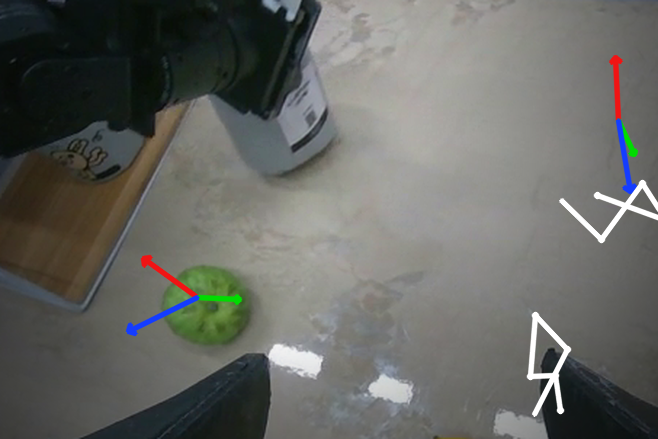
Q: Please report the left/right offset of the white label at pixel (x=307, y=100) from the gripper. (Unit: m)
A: Probably 0.094m left.
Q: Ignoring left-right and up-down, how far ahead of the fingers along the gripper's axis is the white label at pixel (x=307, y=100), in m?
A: The white label at pixel (x=307, y=100) is 0.399m ahead.
